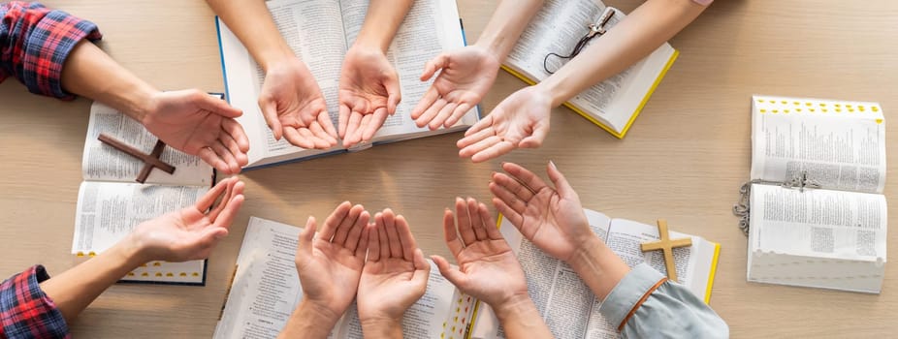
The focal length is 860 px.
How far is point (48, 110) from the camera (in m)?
1.343
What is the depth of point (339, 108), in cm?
128.8
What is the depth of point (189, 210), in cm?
126.1
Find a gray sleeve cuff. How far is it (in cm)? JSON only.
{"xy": [628, 292], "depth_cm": 125.4}
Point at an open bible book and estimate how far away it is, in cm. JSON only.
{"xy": [817, 193], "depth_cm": 132.0}
